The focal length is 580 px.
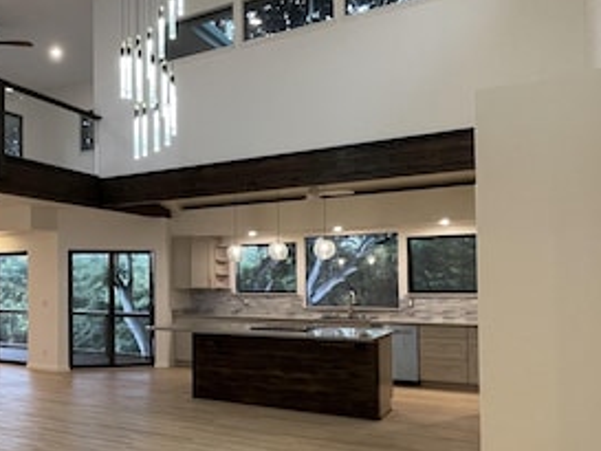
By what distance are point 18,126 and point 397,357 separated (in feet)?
21.0

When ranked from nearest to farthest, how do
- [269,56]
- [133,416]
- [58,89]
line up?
[133,416], [269,56], [58,89]

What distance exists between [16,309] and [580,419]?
31.3 feet

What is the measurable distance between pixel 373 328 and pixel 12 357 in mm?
6917

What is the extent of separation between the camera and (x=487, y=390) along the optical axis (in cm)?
419

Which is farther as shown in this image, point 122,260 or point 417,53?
point 122,260

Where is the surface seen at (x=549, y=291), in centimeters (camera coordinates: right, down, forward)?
(145, 43, 407)

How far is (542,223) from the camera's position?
13.5 feet

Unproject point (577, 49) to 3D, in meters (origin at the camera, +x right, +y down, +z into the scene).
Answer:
(2.56, -1.69, 6.71)

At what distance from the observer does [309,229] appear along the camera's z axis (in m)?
9.94

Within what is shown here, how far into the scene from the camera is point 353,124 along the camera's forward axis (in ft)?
23.9

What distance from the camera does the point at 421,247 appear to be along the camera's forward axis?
956 cm

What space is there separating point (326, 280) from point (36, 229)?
16.4ft

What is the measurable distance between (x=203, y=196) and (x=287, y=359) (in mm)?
2438

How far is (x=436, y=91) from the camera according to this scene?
23.1 ft

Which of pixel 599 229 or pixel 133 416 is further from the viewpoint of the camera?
pixel 133 416

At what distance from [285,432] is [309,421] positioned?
0.57m

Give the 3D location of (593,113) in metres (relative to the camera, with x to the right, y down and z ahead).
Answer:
(1.62, -0.63, 4.00)

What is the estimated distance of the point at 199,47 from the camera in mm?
8175

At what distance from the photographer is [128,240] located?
1028 centimetres

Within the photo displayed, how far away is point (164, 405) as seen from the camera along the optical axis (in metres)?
6.94

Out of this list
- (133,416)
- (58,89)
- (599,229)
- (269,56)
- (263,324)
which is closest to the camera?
(599,229)

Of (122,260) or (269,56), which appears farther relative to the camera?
(122,260)
